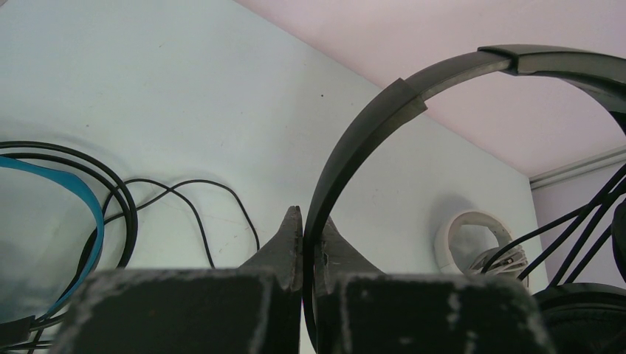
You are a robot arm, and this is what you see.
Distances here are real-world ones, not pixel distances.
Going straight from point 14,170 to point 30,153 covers 2.4 centimetres.
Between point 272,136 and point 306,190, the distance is 10.2 centimetres.
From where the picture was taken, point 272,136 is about 50.7 centimetres away.
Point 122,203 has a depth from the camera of 36.1 centimetres.
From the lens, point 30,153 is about 33.1 centimetres away.
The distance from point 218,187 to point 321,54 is 36.0 centimetres.
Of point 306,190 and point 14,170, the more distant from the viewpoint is point 306,190.
